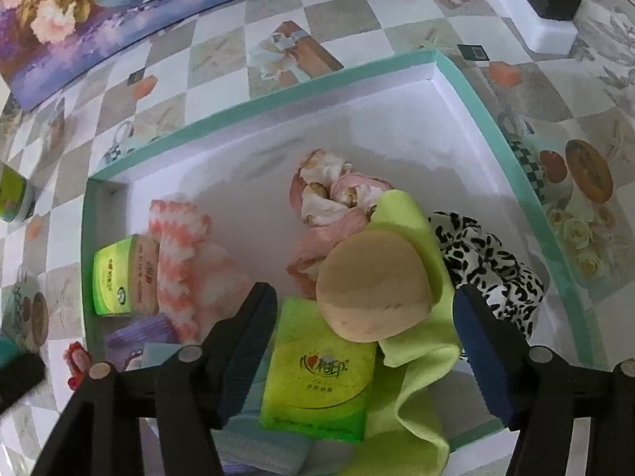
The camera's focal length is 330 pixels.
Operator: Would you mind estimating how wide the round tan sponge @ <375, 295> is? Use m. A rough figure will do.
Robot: Looks like 0.05 m.
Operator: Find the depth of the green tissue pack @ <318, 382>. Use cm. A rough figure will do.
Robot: 13 cm from the camera.
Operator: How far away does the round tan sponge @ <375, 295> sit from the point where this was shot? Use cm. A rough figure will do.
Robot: That's 13 cm.
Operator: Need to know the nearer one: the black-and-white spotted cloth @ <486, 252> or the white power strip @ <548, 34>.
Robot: The black-and-white spotted cloth, by the look of it.
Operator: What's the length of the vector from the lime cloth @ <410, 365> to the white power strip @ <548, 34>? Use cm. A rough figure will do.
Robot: My estimate is 29 cm.
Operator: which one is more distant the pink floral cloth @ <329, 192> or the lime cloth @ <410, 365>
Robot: That would be the pink floral cloth.
